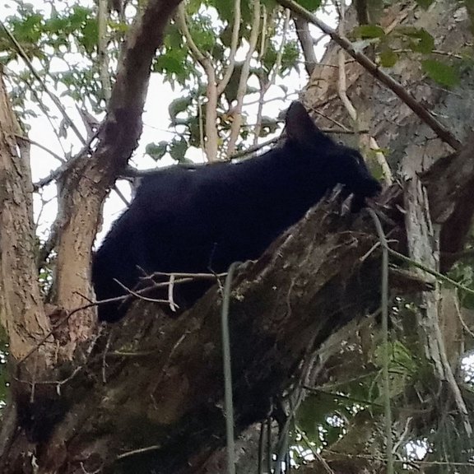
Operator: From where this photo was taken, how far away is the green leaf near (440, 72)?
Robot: 1.52 m
